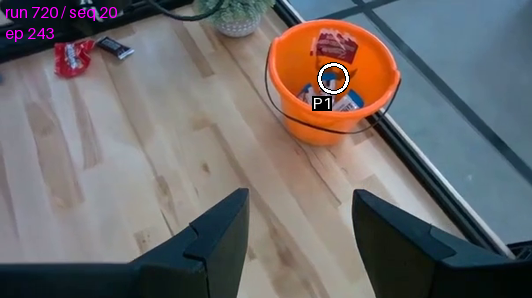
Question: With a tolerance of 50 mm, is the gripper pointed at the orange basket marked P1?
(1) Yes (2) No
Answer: (2)

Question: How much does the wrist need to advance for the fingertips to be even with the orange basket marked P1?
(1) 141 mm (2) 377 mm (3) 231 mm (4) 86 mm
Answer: (2)

